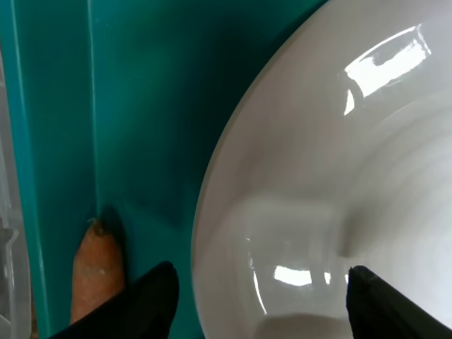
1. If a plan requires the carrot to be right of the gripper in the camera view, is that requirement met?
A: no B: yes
A
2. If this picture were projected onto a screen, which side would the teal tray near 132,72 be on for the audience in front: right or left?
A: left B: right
A
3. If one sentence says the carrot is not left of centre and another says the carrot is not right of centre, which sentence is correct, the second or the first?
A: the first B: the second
B
